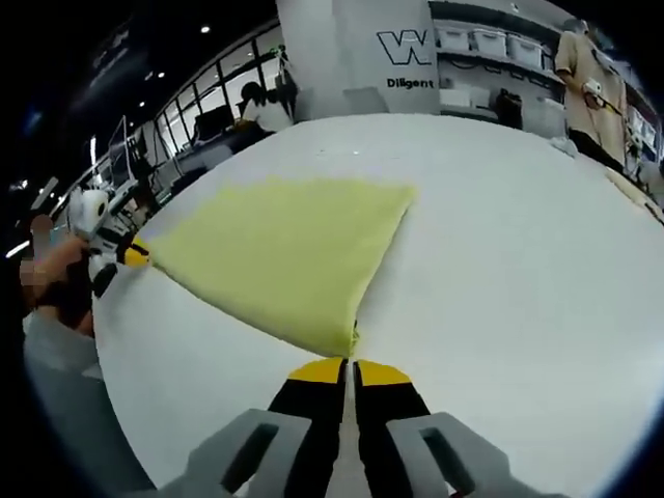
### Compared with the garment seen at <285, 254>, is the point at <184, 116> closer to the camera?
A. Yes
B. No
B

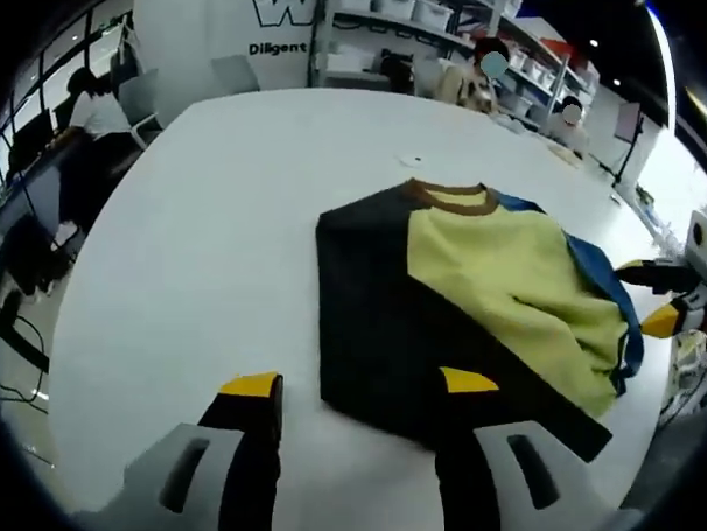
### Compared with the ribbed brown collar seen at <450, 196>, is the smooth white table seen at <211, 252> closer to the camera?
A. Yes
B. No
A

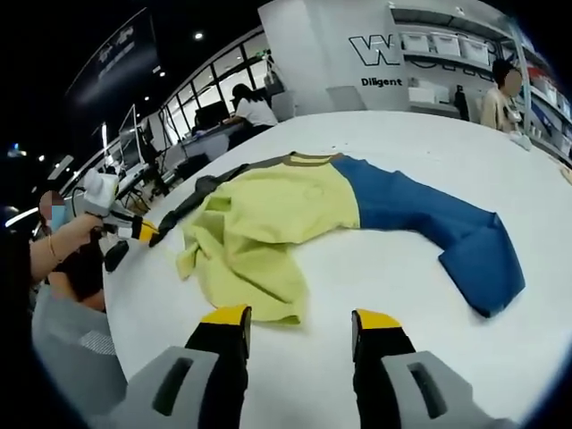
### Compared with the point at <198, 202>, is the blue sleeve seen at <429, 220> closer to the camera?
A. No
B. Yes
B

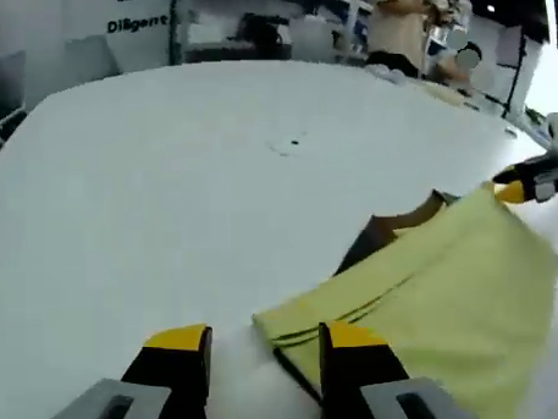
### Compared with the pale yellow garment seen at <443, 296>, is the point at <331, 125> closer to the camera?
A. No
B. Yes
A

